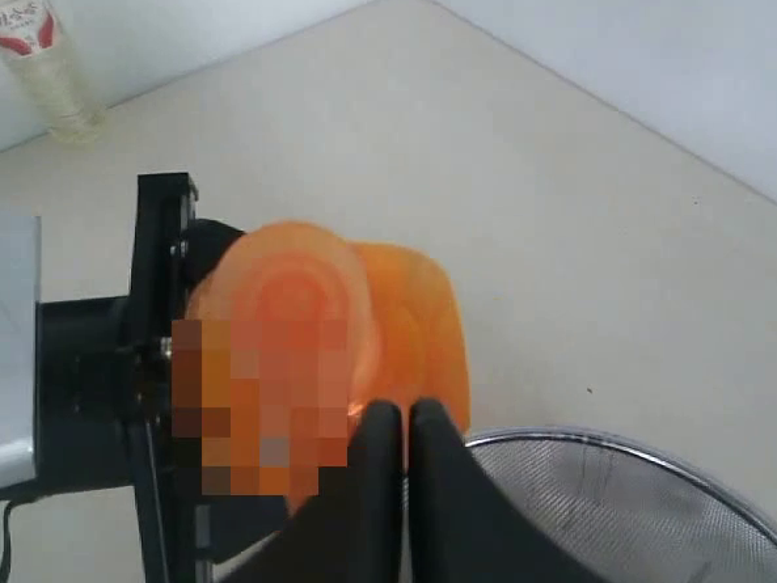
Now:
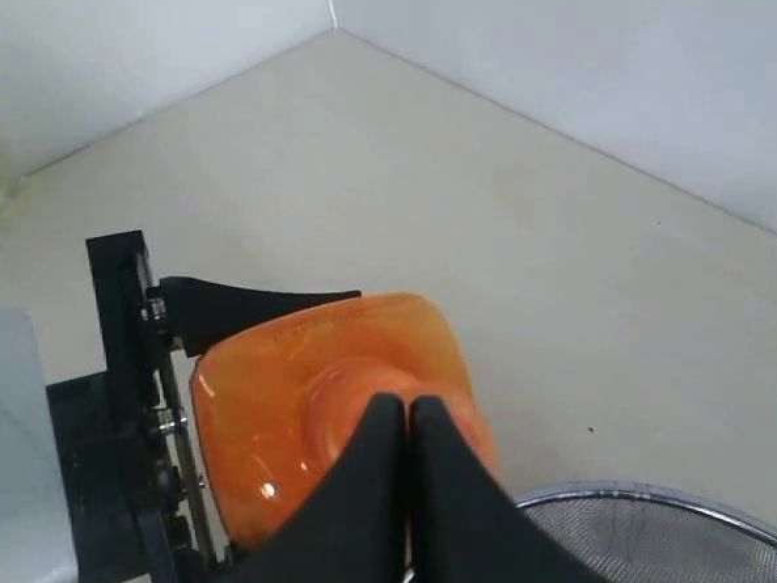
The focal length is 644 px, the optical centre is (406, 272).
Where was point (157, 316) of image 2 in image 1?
[183, 254]
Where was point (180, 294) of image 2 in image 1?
[200, 235]
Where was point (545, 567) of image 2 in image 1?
on the gripper
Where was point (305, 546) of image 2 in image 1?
on the gripper
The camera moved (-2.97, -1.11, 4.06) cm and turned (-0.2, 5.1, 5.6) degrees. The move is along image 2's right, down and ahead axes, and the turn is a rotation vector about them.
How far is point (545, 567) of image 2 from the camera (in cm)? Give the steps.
In image 1: it moves with the camera, so can't triangulate
Depth: about 6.6 cm
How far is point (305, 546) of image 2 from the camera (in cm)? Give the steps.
In image 1: it moves with the camera, so can't triangulate
Depth: about 7.1 cm
